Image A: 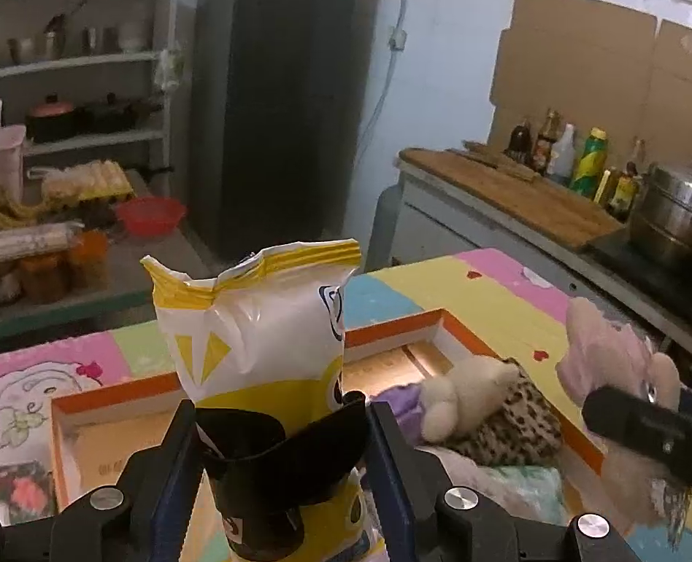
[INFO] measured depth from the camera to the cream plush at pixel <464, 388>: 9.7 inches
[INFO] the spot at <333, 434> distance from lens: 4.0 inches
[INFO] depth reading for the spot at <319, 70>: 72.0 inches
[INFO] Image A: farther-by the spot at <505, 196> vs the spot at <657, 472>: 36.6 inches
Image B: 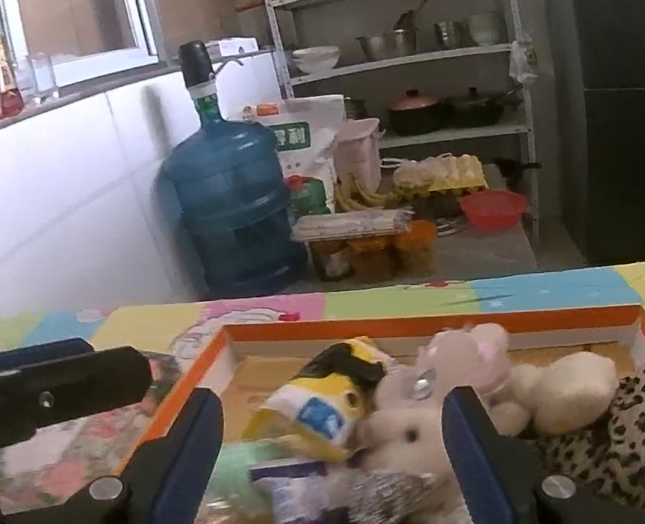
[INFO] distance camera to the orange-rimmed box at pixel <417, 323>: 11.7 inches
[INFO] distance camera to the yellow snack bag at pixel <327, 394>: 9.0 inches
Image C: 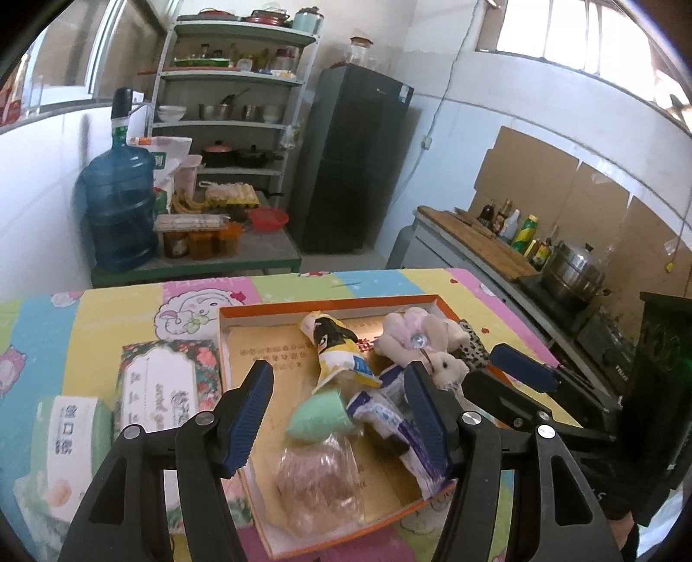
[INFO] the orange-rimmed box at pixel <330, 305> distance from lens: 12.1 inches
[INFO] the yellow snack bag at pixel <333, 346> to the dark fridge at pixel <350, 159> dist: 71.3 inches
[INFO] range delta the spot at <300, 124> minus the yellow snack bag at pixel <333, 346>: 61.9 inches
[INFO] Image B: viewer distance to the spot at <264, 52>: 67.7 inches
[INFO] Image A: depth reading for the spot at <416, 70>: 71.0 inches
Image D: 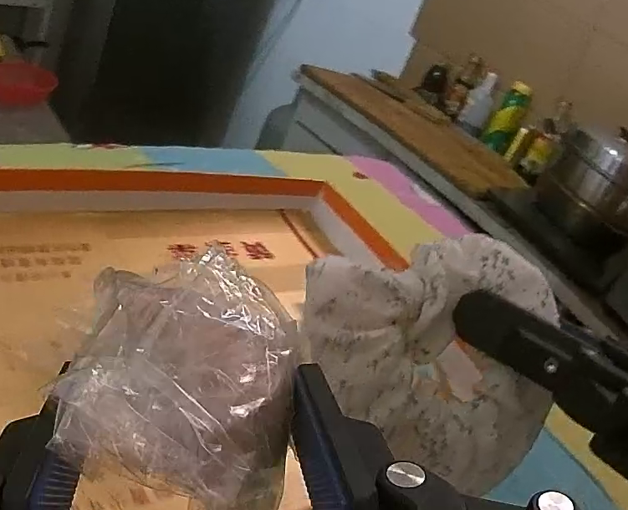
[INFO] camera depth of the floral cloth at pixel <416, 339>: 6.6 inches
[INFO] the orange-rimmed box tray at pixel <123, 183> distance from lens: 12.1 inches
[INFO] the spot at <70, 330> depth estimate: 8.8 inches
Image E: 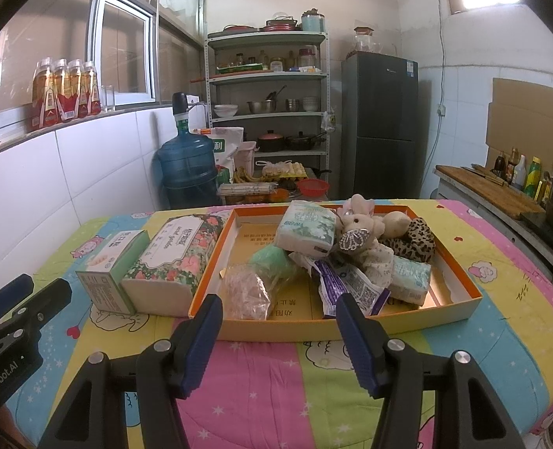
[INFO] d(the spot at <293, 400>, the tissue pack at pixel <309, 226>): 6.3 inches
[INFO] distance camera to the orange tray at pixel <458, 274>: 8.8 inches
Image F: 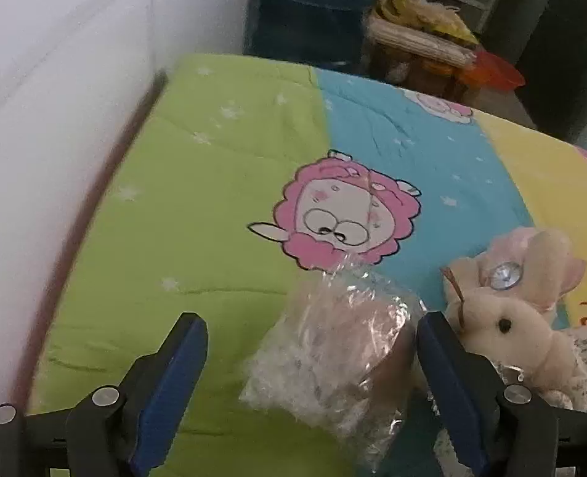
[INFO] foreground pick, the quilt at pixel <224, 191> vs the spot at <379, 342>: the spot at <379, 342>
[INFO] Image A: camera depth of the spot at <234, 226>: 77.5 inches
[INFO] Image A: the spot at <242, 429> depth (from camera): 3.7 inches
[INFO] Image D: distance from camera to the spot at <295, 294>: 12.9 inches
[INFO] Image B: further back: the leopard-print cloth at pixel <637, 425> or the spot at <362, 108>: the spot at <362, 108>
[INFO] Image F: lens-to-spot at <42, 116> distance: 5.1 inches
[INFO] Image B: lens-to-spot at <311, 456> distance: 8.2 inches
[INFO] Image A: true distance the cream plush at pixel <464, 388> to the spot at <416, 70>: 73.1 inches
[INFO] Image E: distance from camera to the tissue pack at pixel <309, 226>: 9.3 inches
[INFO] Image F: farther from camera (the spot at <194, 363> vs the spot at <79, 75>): the spot at <79, 75>
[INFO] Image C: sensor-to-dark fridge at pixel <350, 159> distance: 68.0 inches
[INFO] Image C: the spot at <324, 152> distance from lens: 63.6 inches
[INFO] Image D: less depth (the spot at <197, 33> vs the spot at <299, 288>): the spot at <299, 288>
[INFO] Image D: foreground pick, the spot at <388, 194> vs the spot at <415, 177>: the spot at <388, 194>
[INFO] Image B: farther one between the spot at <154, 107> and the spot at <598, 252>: the spot at <598, 252>
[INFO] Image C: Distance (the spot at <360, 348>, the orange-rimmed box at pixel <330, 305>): 2.4 inches
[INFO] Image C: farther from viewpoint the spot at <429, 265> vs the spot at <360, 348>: the spot at <429, 265>
